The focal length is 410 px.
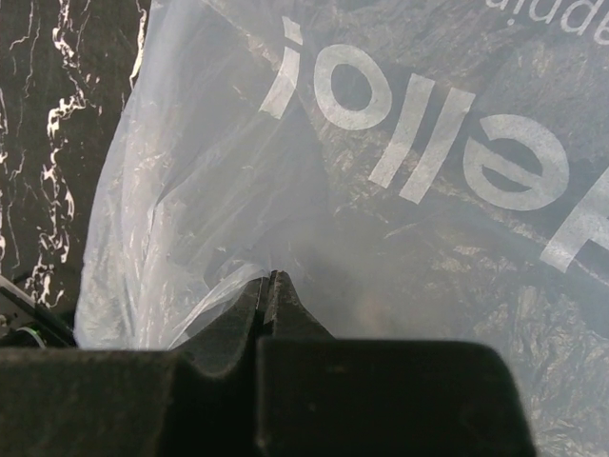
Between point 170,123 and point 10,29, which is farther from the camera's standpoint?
point 10,29

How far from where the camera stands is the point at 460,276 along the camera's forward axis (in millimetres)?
225

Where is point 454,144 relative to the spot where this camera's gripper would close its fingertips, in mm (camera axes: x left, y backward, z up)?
(-89, -63, 62)

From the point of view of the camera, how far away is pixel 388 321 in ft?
0.820

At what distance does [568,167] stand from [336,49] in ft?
0.431

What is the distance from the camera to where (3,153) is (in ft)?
1.361

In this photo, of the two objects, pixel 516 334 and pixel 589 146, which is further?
pixel 516 334

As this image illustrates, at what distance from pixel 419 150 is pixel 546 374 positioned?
132 millimetres

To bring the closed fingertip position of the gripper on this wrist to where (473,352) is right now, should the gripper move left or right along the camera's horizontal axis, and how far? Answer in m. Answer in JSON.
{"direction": "right", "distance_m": 0.027}

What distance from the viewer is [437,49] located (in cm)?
20.8

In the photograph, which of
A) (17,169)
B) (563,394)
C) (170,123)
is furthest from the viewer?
(17,169)

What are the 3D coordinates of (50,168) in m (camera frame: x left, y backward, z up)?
(0.242, -0.382, 0.057)

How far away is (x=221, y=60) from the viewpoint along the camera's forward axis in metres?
0.263

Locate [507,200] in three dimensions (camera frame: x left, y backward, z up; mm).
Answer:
(-100, -206, 14)

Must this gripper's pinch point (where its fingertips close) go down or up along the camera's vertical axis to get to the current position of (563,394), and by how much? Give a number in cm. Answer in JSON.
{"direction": "down", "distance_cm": 6.5}

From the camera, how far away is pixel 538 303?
8.21 inches

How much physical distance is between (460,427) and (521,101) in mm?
201

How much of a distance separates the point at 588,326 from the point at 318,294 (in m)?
0.143

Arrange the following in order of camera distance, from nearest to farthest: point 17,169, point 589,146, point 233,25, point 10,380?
point 10,380 → point 589,146 → point 233,25 → point 17,169

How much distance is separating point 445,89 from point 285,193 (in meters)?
0.108

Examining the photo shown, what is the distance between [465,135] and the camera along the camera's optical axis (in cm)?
20.8

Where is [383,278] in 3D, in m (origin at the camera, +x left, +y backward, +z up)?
(-0.047, -0.247, -0.030)

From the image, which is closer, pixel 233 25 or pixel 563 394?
pixel 563 394

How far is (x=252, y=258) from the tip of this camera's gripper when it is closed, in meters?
0.128

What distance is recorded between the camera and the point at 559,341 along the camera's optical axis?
8.14 inches

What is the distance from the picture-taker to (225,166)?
0.885 feet

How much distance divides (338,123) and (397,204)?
0.189 ft
